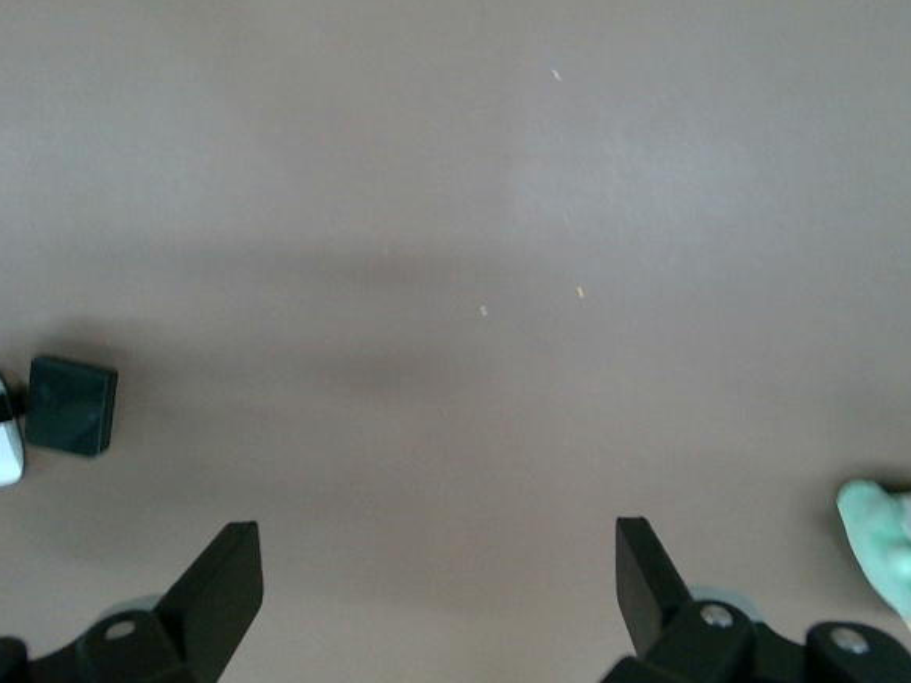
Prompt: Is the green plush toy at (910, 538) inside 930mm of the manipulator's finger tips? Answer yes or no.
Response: yes

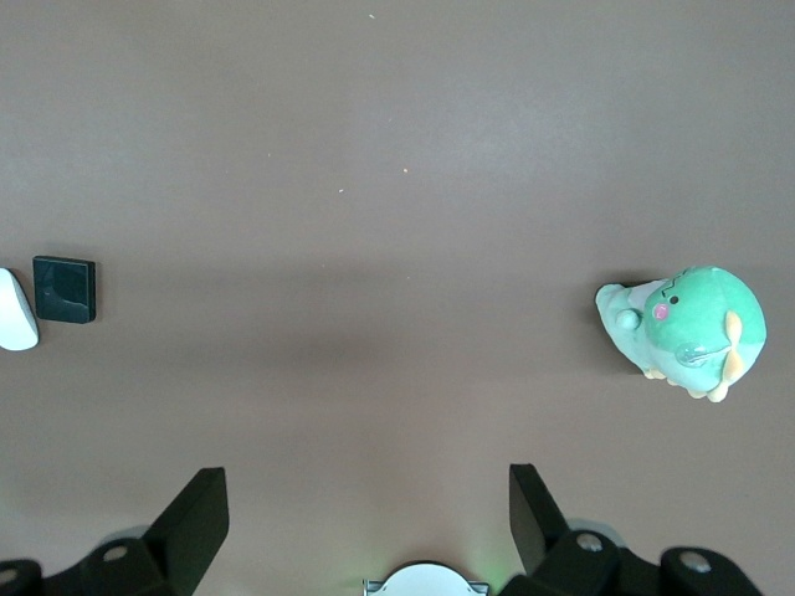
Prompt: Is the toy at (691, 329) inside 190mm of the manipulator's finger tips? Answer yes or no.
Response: no

